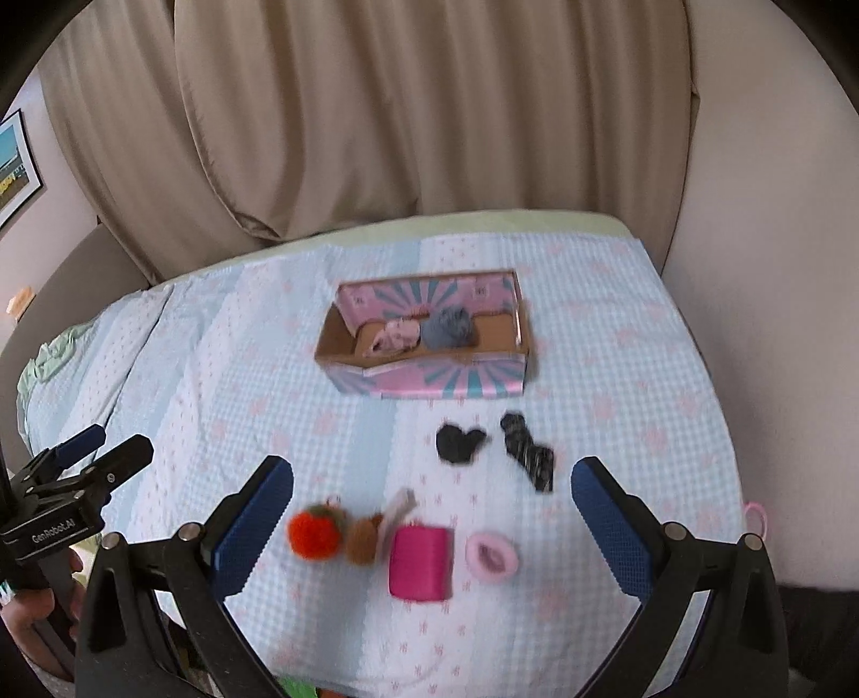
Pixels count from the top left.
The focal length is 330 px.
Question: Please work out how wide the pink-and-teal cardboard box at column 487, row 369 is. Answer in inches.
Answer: 8.1 in

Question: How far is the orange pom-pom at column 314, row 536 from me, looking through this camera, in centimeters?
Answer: 36.2 cm

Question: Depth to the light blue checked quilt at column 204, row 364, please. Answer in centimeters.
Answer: 65.9 cm

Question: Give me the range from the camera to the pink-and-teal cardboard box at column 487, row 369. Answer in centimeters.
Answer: 45.3 cm

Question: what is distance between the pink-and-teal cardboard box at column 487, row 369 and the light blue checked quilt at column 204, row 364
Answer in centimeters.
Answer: 65.7 cm

